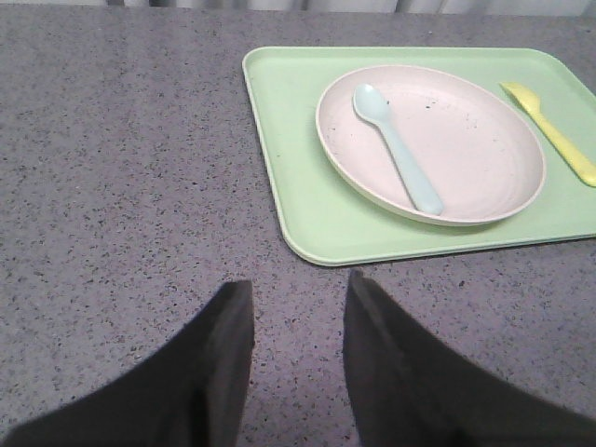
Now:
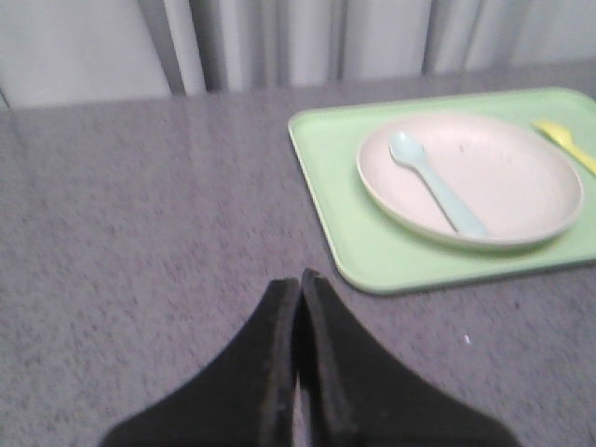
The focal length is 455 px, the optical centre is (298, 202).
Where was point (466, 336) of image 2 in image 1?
hidden
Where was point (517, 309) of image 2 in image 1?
[461, 288]
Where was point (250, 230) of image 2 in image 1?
[188, 182]
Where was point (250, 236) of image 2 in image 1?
[188, 189]
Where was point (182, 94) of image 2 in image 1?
[119, 4]
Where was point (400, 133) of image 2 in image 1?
[366, 85]
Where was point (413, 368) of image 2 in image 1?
hidden
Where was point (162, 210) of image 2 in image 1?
[87, 150]
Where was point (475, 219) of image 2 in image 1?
[432, 190]
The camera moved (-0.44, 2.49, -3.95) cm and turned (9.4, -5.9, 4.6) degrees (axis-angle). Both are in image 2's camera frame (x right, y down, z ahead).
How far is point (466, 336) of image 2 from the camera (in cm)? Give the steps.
Match in image 1: hidden, so can't triangulate
Depth by eye ≈ 31.8 cm
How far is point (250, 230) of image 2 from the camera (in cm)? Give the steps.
Match in image 1: (188, 182)
Lens distortion: small
With the camera's turn undone = (188, 182) rotated by (-9.4, 5.9, -4.6) degrees = (238, 264)
Shift in y = 264 − 230 = 34 px
Pixels from centre = 264 − 202 = 62 px
Depth = (focal length × move down − pixels from centre × move ahead) / shift = (455 × 2.49 − 62 × (-3.95)) / 34 = (1132.95 − (-244.9)) / 34 = 1377.85 / 34 = 40.5 cm
